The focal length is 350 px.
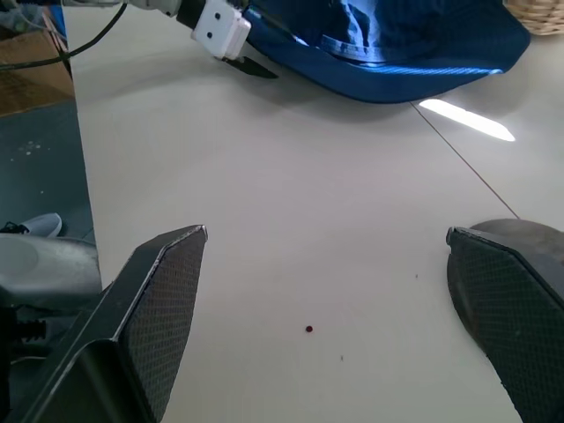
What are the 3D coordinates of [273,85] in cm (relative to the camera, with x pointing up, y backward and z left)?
(15.2, -42.1, 0.5)

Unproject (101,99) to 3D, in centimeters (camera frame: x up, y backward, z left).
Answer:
(12.8, -39.3, 20.0)

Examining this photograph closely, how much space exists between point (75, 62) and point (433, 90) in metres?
0.425

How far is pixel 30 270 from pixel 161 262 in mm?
457

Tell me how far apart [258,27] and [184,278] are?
359mm

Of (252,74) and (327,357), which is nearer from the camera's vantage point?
(327,357)

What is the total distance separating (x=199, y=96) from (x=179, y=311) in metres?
0.365

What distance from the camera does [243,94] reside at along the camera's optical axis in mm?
407

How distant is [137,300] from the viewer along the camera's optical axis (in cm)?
6.2

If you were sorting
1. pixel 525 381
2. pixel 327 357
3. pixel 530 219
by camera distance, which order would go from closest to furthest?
1. pixel 525 381
2. pixel 327 357
3. pixel 530 219

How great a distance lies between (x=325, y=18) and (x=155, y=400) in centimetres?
44.9

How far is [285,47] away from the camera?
0.380 metres

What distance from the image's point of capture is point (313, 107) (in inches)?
15.93

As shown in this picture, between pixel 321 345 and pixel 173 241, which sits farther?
pixel 321 345

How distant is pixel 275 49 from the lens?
385mm

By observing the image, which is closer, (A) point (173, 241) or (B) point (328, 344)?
(A) point (173, 241)

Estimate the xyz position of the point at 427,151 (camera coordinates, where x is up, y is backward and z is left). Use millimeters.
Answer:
(66, -380, -165)

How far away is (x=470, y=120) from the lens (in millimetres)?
421

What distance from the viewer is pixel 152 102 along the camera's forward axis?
1.290ft

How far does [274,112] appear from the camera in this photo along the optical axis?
395mm

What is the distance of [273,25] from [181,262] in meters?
0.359

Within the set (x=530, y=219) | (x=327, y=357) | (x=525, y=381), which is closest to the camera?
(x=525, y=381)

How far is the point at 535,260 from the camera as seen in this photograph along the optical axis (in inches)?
2.84
